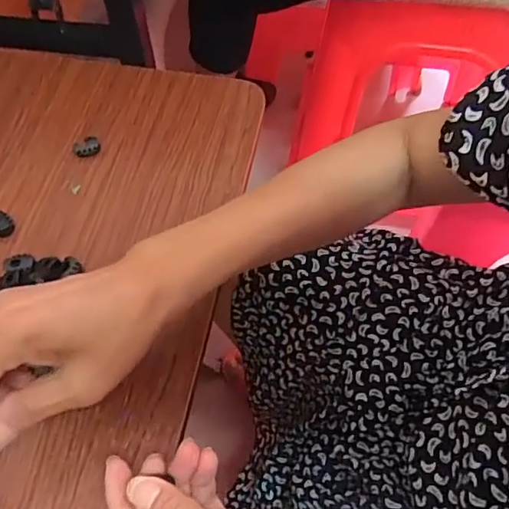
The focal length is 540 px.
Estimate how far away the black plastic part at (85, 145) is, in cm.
47.2
